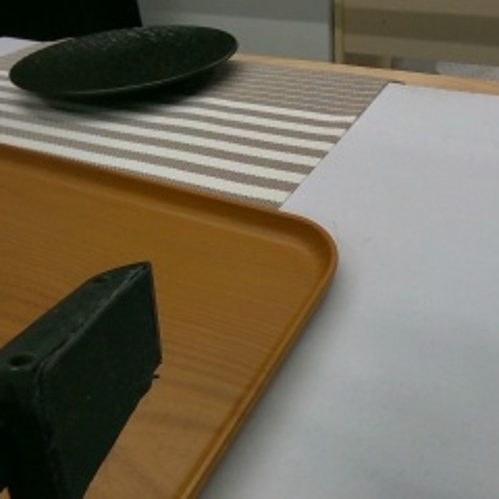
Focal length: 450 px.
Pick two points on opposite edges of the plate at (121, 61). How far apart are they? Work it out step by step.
Real span ≈ 20.1 cm
Edge pixels: (11, 77), (235, 45)
Apparent span = √((235 - 11)² + (77 - 45)²) = 226 px
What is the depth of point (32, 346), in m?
0.062
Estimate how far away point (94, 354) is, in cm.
6.9
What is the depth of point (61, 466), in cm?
6.1
